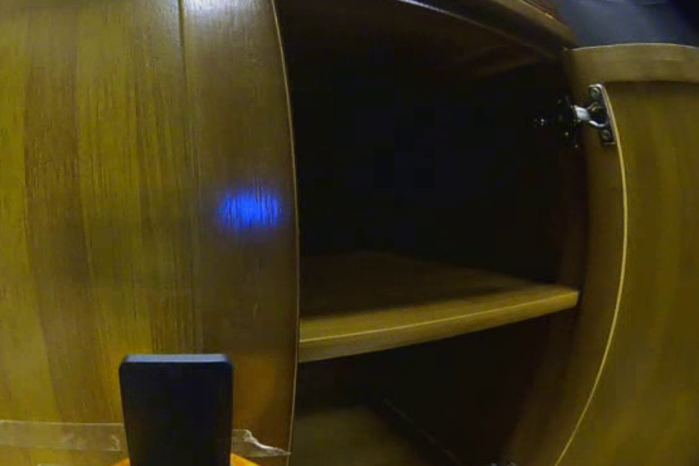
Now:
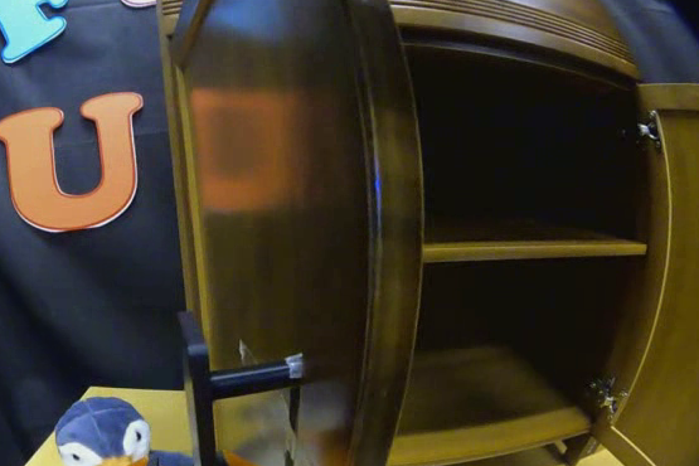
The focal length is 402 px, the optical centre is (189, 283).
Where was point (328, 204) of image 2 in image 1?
moved
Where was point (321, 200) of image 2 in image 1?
moved
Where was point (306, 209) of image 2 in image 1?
moved
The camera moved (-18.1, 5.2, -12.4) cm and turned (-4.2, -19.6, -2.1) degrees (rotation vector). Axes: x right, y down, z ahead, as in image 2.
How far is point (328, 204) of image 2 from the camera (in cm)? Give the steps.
Same point in image 1: it moved, so can't triangulate
Depth ≈ 11.2 cm
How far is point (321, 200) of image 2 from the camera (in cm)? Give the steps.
Same point in image 1: it moved, so can't triangulate
Depth ≈ 11.5 cm
